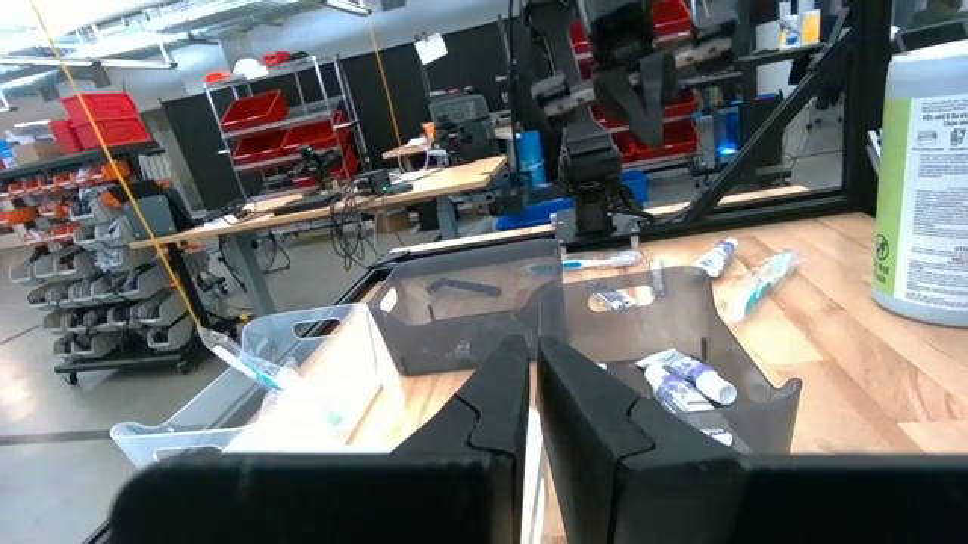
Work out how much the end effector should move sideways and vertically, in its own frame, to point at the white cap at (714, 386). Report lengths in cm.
14.4 centimetres to the right and 12.9 centimetres down
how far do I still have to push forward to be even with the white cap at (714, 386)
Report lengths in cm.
19.2 centimetres
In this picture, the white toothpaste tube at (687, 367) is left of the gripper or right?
right
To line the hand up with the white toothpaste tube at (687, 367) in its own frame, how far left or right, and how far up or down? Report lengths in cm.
13.6 centimetres to the right and 13.1 centimetres down
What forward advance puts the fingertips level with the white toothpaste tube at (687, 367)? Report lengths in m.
0.220 metres
